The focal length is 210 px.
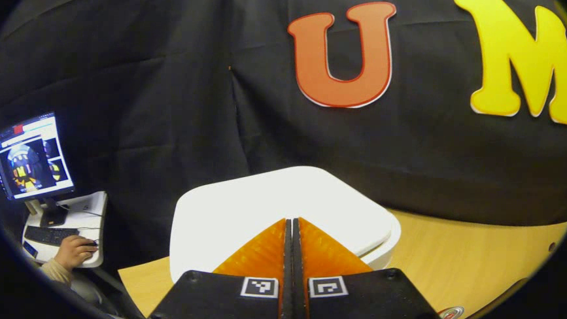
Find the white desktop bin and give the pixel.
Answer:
[244,209]

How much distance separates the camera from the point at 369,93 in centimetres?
41.9

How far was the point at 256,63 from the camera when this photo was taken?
1.991ft

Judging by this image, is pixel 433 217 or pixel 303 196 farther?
pixel 433 217

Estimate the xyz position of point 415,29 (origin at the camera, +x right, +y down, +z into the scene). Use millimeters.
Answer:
(269, -294, 282)

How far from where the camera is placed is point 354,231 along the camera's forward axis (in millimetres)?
156

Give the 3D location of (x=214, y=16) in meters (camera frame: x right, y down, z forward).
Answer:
(-0.270, -0.583, 0.568)

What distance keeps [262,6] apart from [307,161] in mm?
609

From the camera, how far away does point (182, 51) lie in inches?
22.94

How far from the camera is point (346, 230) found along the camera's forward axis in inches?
6.26

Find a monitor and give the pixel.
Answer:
(31, 157)

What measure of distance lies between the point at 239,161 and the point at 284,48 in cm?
50.8

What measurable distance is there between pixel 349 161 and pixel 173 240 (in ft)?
1.53

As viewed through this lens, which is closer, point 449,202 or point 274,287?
point 274,287

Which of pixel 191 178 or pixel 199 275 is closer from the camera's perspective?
pixel 199 275

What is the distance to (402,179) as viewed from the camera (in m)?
0.45

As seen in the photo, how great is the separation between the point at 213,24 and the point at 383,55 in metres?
0.61

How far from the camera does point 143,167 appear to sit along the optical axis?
0.68 metres

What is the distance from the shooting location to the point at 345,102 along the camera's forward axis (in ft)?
1.53
